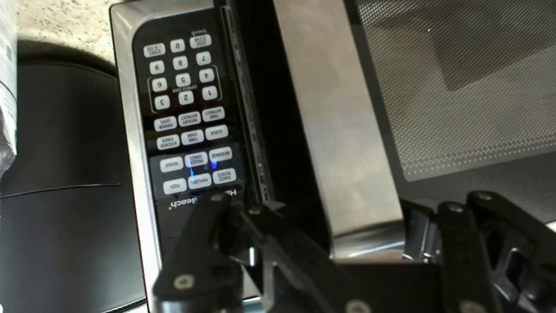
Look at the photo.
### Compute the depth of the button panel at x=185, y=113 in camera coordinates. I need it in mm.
252 mm

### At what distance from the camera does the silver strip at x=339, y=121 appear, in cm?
14.3 cm

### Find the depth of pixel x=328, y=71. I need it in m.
0.145 m

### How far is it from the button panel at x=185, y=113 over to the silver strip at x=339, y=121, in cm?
14.8 cm

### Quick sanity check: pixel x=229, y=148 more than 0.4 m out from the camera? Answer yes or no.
No

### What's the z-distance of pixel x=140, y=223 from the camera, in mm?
242 mm

